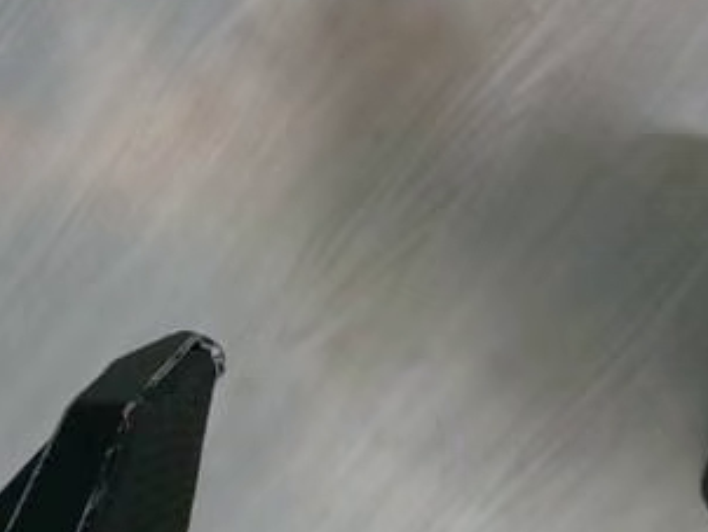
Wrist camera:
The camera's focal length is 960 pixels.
the surface at (638, 326) distance from viewpoint = 574mm
the surface at (596, 87) camera depth = 562mm
distance from camera to the surface at (535, 322) = 589mm
the surface at (535, 322) distance from the surface at (320, 186) = 160mm
nearer to lens (the surface at (320, 186) / the surface at (186, 490)) = the surface at (186, 490)
